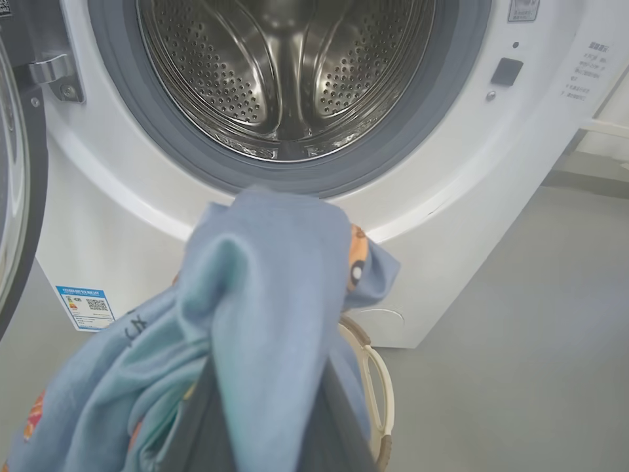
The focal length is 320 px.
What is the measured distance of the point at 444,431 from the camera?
0.494 metres

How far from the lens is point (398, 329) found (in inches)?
20.67

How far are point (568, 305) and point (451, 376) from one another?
1.300 ft

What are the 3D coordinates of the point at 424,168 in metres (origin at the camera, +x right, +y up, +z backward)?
(0.113, 0.070, -0.350)

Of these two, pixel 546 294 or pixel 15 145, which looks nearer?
pixel 15 145

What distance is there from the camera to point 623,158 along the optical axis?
141.4 cm

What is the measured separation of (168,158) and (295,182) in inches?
5.24

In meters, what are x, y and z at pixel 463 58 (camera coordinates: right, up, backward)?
(0.125, 0.149, -0.280)

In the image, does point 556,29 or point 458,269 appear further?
point 458,269

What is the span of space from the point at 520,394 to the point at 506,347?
3.61 inches

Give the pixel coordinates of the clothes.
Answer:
[264, 281]

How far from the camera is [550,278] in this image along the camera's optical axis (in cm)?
83.4

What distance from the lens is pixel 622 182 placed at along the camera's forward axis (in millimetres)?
1284

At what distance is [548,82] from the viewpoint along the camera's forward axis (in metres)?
0.291

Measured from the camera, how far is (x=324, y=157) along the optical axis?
0.355 meters

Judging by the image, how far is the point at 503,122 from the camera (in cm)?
32.1

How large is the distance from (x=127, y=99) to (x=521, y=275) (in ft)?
2.907

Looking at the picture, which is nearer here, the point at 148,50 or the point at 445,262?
the point at 148,50
